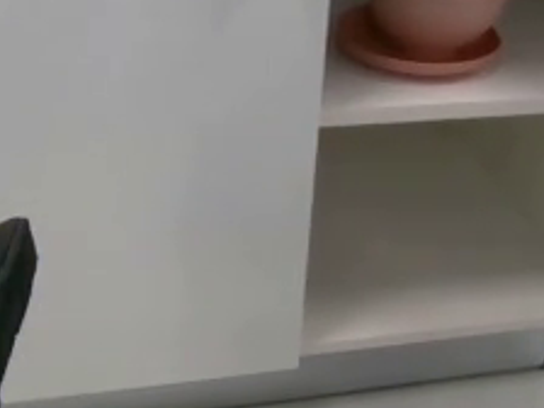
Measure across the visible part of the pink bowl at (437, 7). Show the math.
True size ≈ 13.1 cm
Edges: (370, 7), (503, 7)
Size in pixels = 503 − 370 = 133 px
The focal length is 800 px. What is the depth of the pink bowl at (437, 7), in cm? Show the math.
Distance from the camera = focal length × true size / size in pixels = 800 × 13.1 / 133 = 78.8 cm
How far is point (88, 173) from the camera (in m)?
0.690
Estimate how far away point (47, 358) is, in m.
0.804
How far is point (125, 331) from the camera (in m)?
0.804
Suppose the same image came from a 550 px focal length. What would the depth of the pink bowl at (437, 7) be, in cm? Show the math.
Distance from the camera = focal length × true size / size in pixels = 550 × 13.1 / 133 = 54.2 cm
